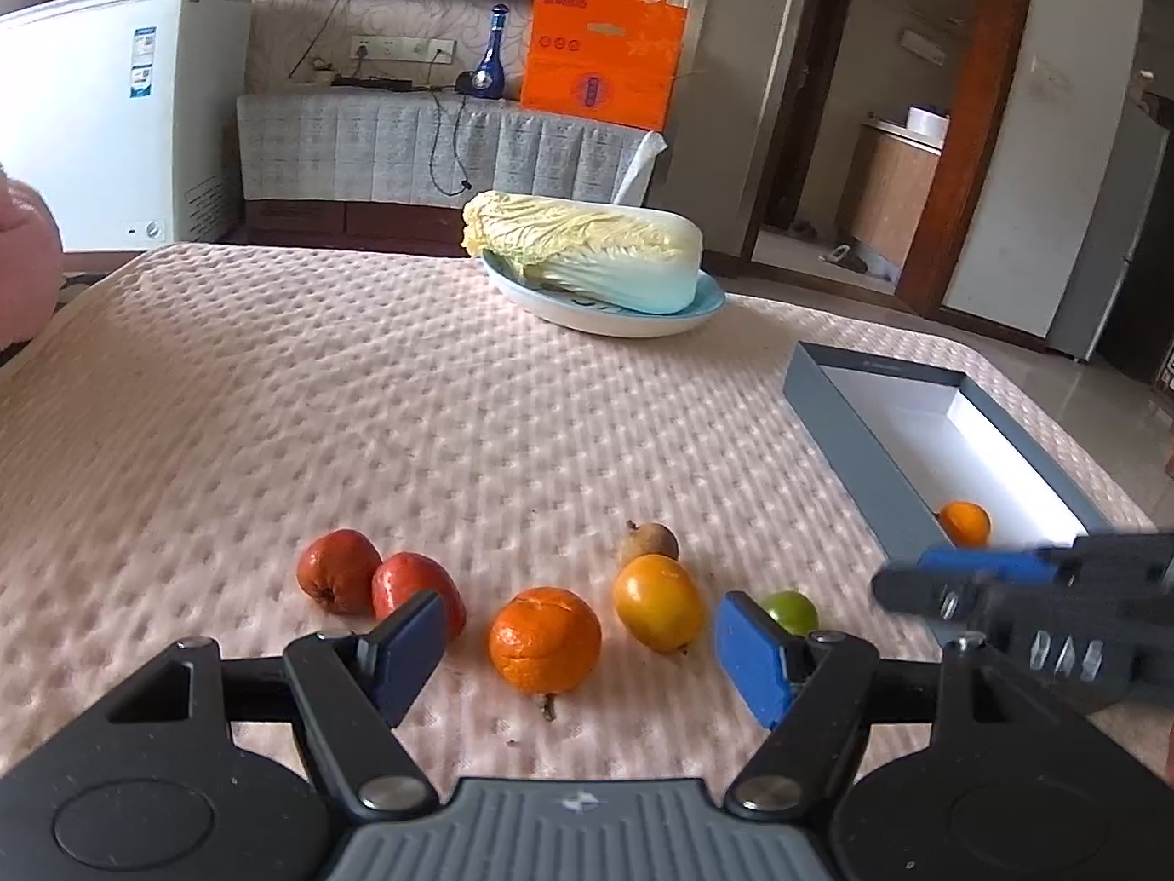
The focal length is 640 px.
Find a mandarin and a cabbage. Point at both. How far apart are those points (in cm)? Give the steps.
Mandarin: pixel (544, 642), depth ≈ 20.2 cm
Cabbage: pixel (585, 262), depth ≈ 47.9 cm
Gap in the image plane ≈ 21.1 cm
Depth gap = 47.9 - 20.2 = 27.7 cm
Total distance = √(gap in the image plane² + depth gap²) = √(21.1² + 27.7²) = 34.8 cm
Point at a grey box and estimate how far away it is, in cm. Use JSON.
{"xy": [849, 433], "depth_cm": 35.7}
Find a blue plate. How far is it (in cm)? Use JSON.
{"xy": [610, 322], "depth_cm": 44.7}
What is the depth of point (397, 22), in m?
1.69
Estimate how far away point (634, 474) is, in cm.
33.6
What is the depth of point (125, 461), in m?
0.26
